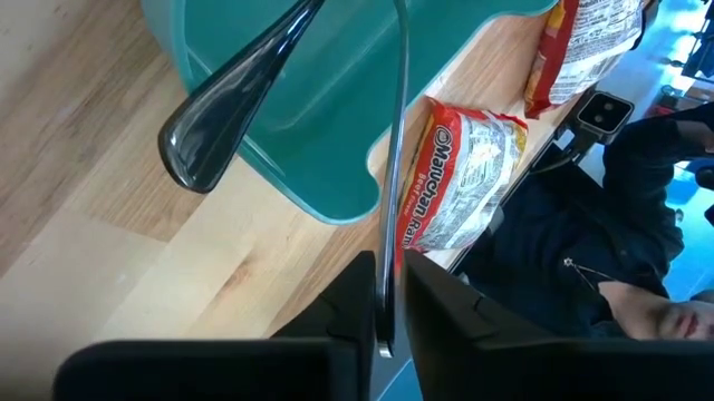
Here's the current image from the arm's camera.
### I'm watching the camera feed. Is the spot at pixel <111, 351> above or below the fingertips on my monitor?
below

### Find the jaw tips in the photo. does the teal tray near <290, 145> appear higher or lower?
higher

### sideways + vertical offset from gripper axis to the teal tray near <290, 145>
left 4.1 centimetres / up 2.4 centimetres

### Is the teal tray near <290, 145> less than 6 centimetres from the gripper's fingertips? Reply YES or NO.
NO

